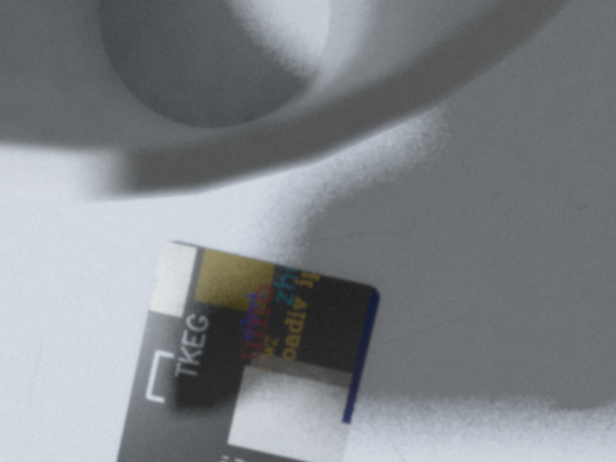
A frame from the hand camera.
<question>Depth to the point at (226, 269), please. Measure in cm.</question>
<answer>About 14.8 centimeters.</answer>
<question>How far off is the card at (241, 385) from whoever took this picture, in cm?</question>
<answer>About 15.0 centimeters.</answer>
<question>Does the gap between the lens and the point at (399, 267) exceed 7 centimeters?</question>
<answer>Yes.</answer>
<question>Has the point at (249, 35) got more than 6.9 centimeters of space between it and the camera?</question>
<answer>Yes.</answer>
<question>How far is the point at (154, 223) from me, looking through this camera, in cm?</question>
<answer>About 14.7 centimeters.</answer>
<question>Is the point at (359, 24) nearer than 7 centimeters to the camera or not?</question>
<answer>No.</answer>
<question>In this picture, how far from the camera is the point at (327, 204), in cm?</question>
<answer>About 15.0 centimeters.</answer>
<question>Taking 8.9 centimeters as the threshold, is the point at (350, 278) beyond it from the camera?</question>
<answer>Yes.</answer>
